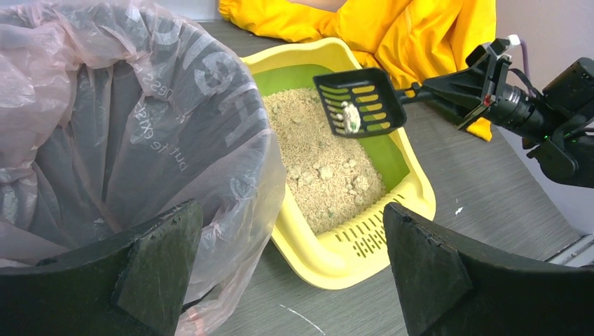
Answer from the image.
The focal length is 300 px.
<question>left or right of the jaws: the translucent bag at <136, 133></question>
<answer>left</answer>
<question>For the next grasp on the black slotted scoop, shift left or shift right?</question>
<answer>right</answer>
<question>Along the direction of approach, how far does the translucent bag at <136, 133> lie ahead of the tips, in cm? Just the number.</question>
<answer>12.1</answer>
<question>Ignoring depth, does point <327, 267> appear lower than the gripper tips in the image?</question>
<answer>yes</answer>
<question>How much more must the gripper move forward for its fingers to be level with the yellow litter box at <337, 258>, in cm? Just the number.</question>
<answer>7.1</answer>
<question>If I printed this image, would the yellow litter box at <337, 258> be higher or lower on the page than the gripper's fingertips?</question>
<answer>lower</answer>
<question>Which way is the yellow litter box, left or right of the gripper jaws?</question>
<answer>right</answer>
